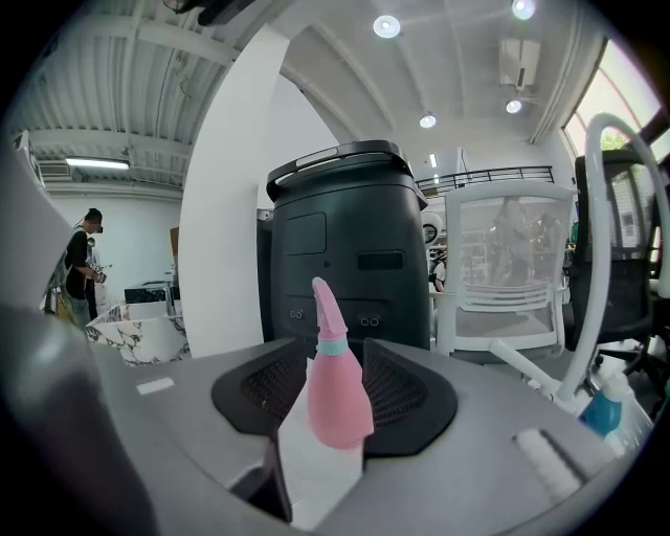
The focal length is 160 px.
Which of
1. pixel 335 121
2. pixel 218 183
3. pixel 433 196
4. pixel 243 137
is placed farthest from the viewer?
pixel 433 196

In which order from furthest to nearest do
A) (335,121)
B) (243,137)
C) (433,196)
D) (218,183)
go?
(433,196) → (335,121) → (243,137) → (218,183)

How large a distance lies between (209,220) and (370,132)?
6018 mm

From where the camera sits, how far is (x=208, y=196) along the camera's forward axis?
366mm

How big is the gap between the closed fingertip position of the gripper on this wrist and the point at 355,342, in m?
0.350

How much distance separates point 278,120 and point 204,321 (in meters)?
2.051

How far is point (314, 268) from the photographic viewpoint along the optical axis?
45.6cm

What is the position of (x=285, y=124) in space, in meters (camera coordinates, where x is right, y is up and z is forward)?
(-0.592, 1.621, 1.442)

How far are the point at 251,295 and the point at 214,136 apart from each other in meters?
0.542

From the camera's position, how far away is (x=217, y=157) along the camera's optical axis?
36.9cm

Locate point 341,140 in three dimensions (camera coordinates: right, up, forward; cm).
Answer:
(18.1, 386.7, 426.9)

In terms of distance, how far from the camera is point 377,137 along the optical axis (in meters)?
4.541

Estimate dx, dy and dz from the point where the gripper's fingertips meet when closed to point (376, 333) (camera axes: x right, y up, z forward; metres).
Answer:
(0.114, -0.135, 0.286)

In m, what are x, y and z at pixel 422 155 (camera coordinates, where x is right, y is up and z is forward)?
(2.947, 3.673, 4.387)

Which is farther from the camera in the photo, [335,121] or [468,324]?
[335,121]

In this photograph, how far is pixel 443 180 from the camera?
4380 millimetres

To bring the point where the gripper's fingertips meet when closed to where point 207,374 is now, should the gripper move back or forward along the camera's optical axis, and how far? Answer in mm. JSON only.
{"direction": "back", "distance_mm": 70}

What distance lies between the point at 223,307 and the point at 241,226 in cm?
25.5

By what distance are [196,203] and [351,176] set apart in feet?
1.474

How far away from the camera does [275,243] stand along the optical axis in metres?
0.537

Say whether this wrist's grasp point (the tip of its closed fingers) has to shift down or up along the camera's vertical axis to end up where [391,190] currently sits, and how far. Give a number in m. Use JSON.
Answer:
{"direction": "up", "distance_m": 0.253}

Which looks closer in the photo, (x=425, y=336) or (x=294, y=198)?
(x=425, y=336)

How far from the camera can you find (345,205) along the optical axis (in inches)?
16.77

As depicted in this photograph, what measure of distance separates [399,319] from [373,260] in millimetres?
172

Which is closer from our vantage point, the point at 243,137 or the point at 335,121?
the point at 243,137

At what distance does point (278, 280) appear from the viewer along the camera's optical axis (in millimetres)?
523

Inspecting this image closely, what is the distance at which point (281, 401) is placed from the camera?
66 millimetres
